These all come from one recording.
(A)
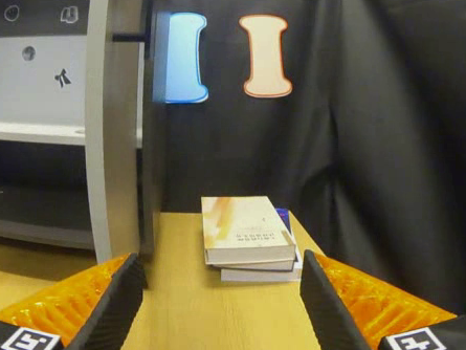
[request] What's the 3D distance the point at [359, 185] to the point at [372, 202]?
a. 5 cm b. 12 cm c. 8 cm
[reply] c
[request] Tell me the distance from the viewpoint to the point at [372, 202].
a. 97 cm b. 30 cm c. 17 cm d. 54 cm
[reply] a
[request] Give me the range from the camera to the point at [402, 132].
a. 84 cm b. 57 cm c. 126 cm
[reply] a
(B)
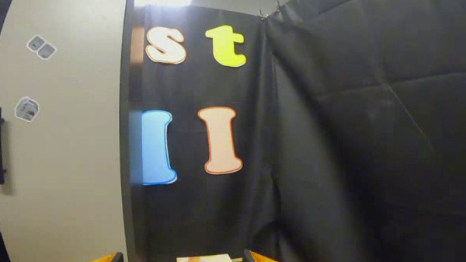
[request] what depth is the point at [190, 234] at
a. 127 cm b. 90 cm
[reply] b
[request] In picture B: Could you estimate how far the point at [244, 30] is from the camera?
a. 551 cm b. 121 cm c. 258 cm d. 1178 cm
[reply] b
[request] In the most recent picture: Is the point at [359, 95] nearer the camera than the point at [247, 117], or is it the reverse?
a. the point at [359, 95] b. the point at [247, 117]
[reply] a
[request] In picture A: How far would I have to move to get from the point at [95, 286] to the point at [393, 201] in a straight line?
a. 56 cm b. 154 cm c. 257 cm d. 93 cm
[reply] d
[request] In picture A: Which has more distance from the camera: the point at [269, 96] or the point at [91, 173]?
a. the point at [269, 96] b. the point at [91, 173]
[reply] a
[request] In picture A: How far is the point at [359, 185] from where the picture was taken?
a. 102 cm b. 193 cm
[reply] a
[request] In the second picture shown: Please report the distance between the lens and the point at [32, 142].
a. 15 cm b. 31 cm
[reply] b
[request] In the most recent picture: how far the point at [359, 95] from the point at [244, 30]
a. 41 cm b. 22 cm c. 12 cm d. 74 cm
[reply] d
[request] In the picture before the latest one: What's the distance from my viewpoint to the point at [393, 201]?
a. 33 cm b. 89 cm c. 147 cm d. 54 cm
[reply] b
